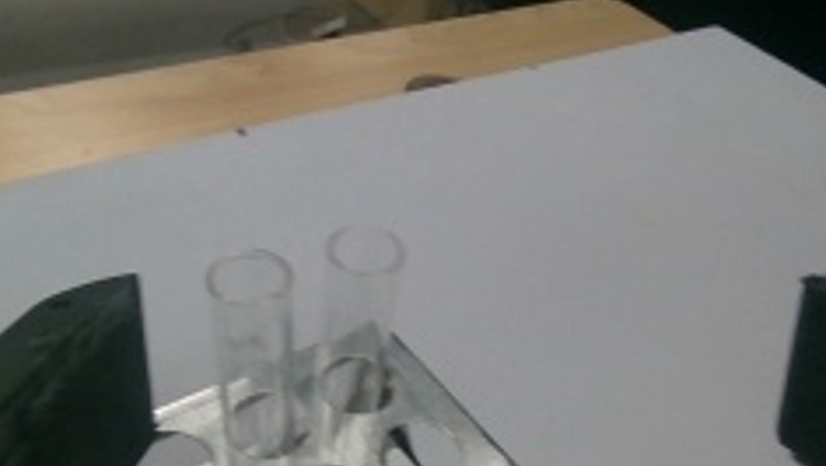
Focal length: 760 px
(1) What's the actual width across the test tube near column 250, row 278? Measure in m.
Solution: about 0.014 m
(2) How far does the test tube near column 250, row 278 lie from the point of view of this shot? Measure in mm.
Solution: about 141 mm
